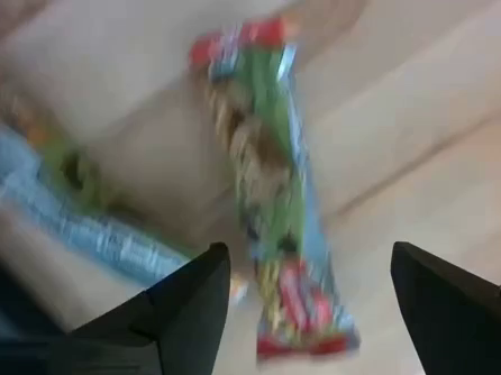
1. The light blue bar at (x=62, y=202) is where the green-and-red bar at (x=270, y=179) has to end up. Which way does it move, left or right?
Left
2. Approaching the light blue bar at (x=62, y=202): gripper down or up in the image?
Up
